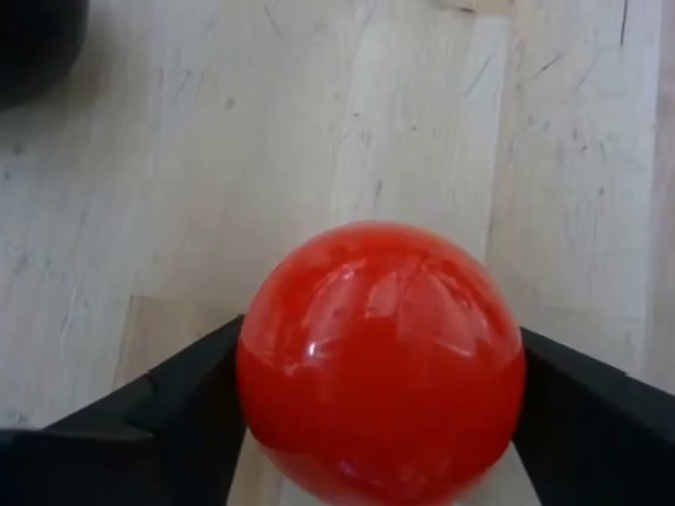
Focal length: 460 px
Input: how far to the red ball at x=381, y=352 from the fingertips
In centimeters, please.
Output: 4.0
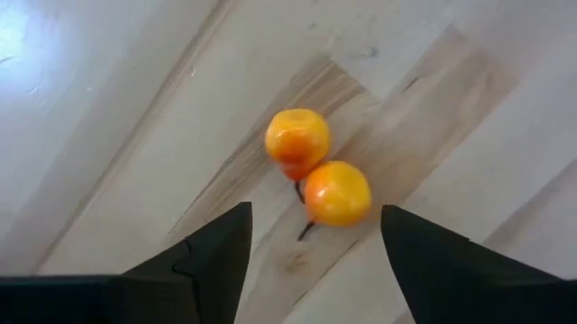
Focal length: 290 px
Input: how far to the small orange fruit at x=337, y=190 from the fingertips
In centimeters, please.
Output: 2.2
